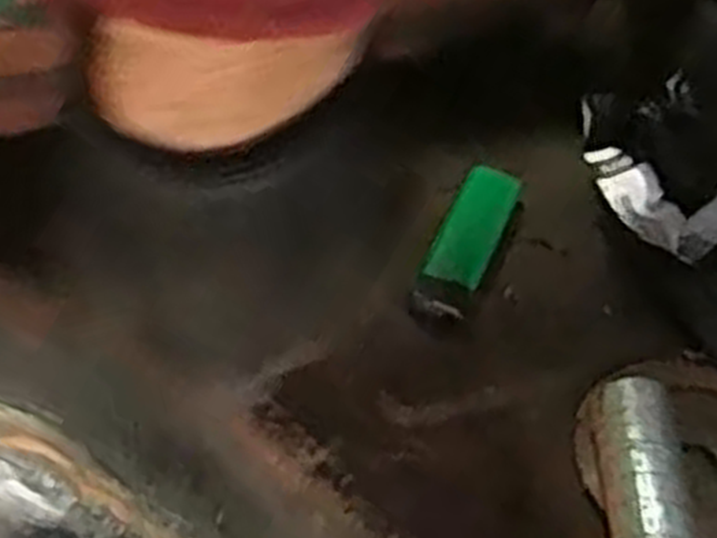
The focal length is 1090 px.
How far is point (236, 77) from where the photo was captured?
24.1 cm

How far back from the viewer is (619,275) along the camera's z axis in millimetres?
460

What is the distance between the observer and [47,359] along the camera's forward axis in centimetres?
43.4

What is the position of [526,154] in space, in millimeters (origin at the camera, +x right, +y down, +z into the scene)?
(73, -51, 499)

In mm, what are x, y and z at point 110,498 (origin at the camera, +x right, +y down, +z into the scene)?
(-112, 103, 478)

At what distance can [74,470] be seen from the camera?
1.571ft

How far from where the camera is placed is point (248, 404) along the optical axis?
396 millimetres

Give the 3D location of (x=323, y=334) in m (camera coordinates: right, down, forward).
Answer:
(-0.014, 0.025, 0.416)

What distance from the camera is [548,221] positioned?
1.565ft

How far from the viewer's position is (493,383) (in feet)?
1.349

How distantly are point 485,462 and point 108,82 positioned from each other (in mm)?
210

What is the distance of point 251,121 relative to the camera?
24.8cm

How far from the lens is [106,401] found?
0.432 m

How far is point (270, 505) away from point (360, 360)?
6.4cm
